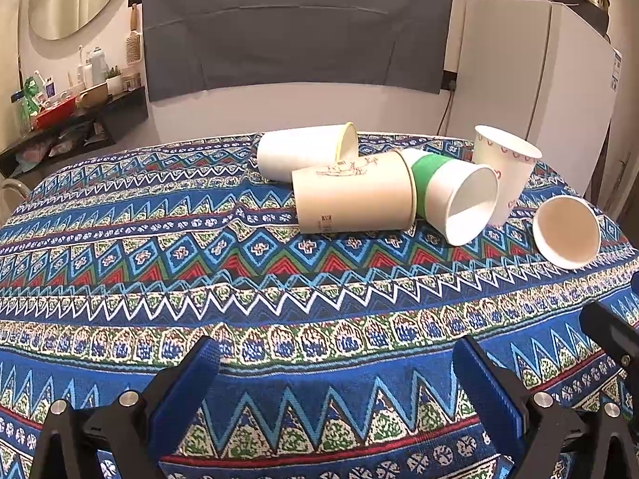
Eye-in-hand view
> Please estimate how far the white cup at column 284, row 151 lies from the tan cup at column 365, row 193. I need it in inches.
The real-world distance between the white cup at column 284, row 151 and the tan cup at column 365, row 193 is approximately 4.2 inches.
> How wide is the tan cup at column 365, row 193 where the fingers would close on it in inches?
The estimated width of the tan cup at column 365, row 193 is 2.1 inches.
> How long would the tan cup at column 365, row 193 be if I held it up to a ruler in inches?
Judging from the image, the tan cup at column 365, row 193 is about 3.4 inches long.
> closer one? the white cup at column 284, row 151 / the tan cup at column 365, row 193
Between the white cup at column 284, row 151 and the tan cup at column 365, row 193, the one that comes first in depth is the tan cup.
